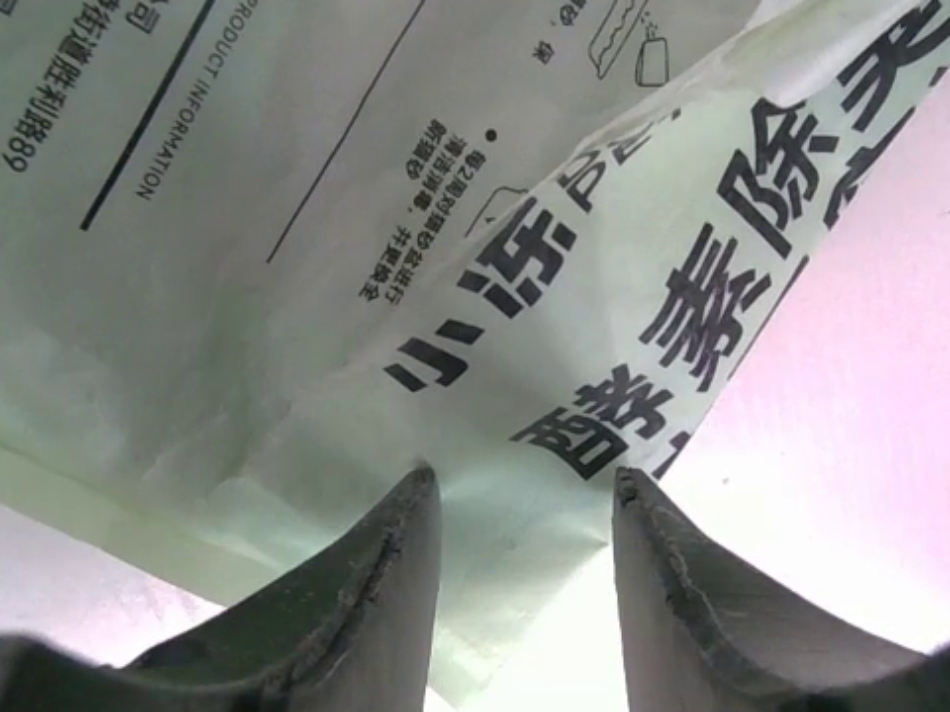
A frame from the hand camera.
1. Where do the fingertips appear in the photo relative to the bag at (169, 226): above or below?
Below
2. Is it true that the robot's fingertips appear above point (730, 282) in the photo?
No
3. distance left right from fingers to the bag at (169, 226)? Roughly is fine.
2 inches left
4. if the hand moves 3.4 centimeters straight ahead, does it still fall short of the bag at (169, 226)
No
